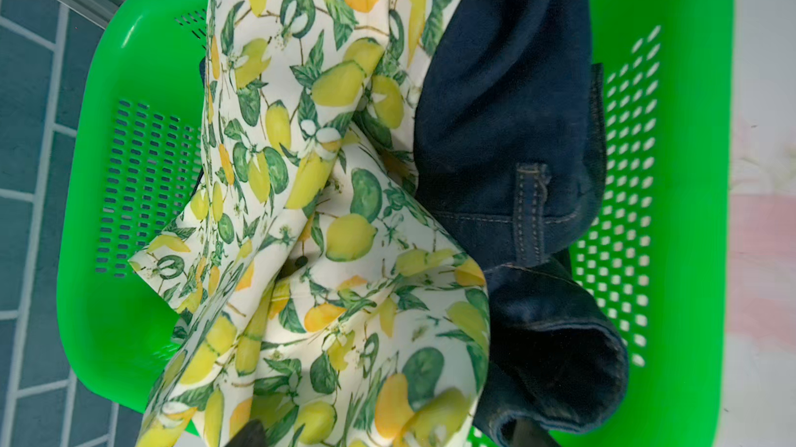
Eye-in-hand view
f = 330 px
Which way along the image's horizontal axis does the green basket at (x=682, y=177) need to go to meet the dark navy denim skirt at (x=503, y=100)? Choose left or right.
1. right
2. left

2

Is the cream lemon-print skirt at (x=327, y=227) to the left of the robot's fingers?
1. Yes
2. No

1

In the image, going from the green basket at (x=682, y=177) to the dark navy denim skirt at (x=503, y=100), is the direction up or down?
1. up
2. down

1

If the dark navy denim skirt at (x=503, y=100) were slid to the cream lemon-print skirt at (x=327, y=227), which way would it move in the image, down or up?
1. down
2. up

1

